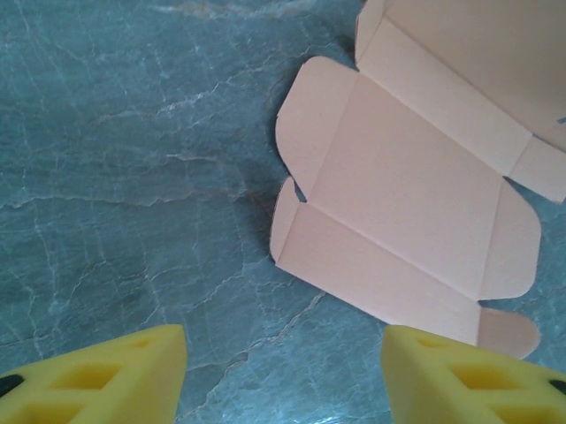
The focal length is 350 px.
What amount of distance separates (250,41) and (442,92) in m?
0.142

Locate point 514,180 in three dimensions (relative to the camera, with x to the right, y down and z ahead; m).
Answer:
(0.184, -0.025, 0.269)

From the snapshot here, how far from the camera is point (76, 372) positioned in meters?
0.070

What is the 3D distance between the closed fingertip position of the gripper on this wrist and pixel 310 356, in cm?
9.5

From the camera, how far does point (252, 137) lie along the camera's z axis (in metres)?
0.186

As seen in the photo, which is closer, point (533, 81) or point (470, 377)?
point (470, 377)

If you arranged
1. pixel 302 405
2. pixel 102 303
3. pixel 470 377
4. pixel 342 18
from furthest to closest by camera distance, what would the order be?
pixel 342 18, pixel 302 405, pixel 102 303, pixel 470 377

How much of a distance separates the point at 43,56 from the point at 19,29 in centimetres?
1.4

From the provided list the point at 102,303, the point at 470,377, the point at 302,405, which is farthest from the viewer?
the point at 302,405

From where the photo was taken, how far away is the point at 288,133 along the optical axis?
0.629ft

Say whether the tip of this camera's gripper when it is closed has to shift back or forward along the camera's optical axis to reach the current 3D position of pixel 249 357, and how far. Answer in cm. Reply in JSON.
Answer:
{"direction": "forward", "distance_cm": 7.1}

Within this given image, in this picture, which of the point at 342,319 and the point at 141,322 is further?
the point at 342,319

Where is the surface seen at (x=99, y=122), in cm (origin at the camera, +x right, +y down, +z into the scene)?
(-8.0, -4.1, 15.5)

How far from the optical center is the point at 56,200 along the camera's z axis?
0.468ft

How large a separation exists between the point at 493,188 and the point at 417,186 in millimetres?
73

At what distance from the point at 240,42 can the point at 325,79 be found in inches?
2.13

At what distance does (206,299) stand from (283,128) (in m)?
0.098

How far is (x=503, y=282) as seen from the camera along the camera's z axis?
0.243m

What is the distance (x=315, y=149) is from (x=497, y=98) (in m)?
0.161

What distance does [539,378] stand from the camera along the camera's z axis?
0.209 feet

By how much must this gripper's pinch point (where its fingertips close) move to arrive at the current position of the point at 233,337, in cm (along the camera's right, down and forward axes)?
(-2.3, 2.4, 7.0)

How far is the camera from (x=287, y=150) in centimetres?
19.2

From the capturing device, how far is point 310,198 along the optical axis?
19.4 cm

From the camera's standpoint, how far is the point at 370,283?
199mm

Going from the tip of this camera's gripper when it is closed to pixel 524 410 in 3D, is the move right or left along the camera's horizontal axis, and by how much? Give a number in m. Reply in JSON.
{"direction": "right", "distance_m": 0.040}

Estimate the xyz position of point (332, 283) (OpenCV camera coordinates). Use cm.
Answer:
(3.0, 3.8, 19.0)

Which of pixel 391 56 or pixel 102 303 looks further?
pixel 391 56
